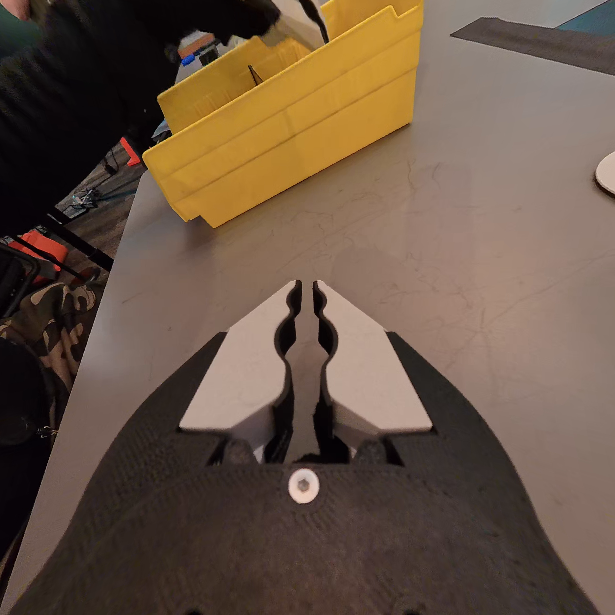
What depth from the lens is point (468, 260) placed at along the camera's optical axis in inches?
7.23

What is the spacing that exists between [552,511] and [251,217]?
12.86 inches

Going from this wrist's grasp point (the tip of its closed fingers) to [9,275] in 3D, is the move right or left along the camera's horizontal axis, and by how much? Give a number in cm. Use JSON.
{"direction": "left", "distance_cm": 151.3}

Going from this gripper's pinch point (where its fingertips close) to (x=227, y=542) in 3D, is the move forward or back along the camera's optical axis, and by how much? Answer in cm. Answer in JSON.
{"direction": "back", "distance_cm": 11.0}

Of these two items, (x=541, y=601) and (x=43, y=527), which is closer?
(x=541, y=601)

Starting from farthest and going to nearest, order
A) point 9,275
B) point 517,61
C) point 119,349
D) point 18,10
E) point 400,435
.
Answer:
point 18,10 → point 9,275 → point 517,61 → point 119,349 → point 400,435

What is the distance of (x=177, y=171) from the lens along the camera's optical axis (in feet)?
0.83

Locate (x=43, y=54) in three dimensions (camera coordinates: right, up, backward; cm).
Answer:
(-25.0, 23.9, -24.4)

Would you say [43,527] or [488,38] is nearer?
[43,527]

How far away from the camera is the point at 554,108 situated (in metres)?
0.23

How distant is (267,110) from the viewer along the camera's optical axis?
0.780ft

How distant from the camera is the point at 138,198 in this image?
470mm

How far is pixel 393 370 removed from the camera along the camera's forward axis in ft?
0.26

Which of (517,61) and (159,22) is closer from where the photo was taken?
(159,22)

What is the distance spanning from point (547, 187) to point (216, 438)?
0.880 ft

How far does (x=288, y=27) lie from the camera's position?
0.26 meters

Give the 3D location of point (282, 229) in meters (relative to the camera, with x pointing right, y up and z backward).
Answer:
(-0.026, 0.084, -0.278)

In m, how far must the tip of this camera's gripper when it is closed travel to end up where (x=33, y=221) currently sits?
0.41

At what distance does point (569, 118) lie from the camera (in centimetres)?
21.9

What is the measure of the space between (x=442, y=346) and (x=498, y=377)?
0.104 feet

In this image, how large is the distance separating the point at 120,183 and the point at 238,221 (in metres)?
3.45

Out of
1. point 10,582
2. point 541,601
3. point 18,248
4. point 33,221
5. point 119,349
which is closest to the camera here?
point 541,601

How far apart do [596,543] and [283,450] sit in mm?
141

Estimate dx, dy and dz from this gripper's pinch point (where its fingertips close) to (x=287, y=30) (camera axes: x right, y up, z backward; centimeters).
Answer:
(-2.1, 26.2, -10.5)

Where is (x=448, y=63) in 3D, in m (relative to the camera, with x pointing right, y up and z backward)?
(0.186, 0.321, -0.339)

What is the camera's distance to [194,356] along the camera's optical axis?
0.08 m

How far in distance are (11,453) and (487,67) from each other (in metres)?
0.62
